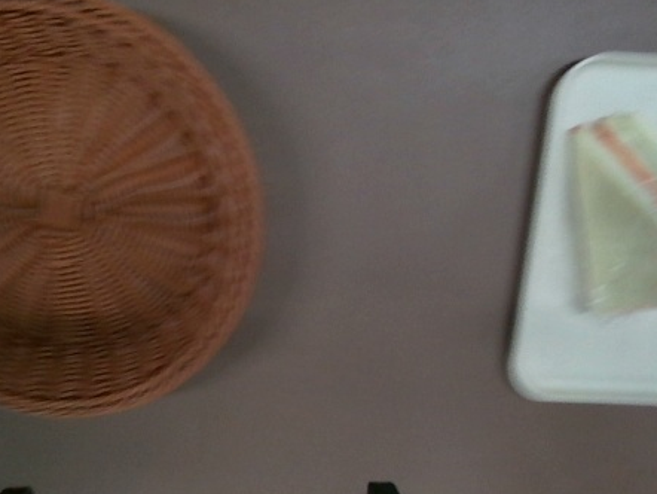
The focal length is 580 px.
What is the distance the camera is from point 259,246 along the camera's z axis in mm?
397

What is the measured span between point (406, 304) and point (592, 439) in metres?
0.20

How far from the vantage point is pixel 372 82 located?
42.3cm

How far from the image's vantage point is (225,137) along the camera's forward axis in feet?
1.22

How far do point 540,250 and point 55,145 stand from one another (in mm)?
371

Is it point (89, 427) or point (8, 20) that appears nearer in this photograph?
point (8, 20)

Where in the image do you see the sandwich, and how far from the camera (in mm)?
(651,222), 451 mm

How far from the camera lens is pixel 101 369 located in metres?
0.42

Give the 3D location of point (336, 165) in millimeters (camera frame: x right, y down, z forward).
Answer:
(5, -60, 433)

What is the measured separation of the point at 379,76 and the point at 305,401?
0.851 feet

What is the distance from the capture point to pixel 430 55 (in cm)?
42.1

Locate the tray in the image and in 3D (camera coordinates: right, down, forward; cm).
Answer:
(547, 366), at (17.6, 9.7, 47.6)

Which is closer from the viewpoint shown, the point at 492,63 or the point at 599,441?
the point at 492,63

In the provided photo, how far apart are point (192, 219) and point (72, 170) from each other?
0.312ft

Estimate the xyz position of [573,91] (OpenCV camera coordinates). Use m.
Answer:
(0.174, -0.111, 0.430)

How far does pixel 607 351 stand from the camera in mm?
475

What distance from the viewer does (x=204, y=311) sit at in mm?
403

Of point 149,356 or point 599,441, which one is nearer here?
point 149,356

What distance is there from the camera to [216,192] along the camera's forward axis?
397 millimetres
